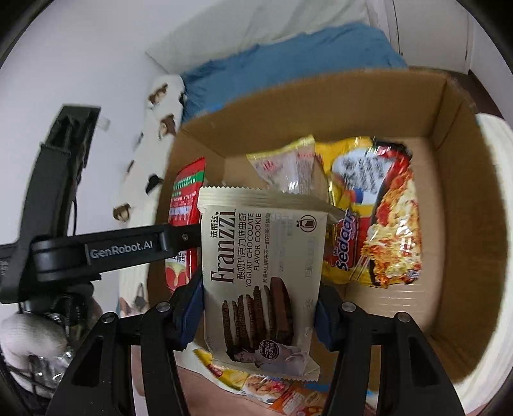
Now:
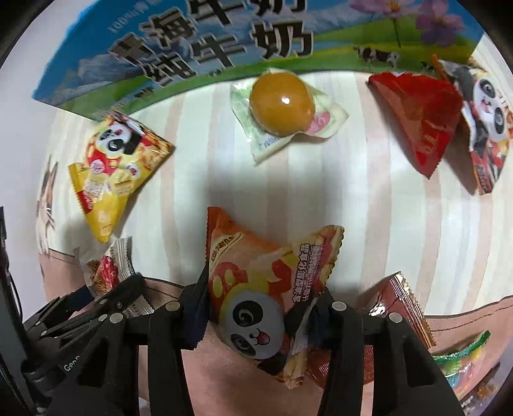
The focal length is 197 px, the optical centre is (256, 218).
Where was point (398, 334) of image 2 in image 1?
on the gripper
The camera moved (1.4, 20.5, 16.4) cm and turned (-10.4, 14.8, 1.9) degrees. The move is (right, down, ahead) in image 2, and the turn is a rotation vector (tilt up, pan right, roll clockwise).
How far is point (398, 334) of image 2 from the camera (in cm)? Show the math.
In image 1: it moves with the camera, so can't triangulate
Depth by eye: about 5.2 cm
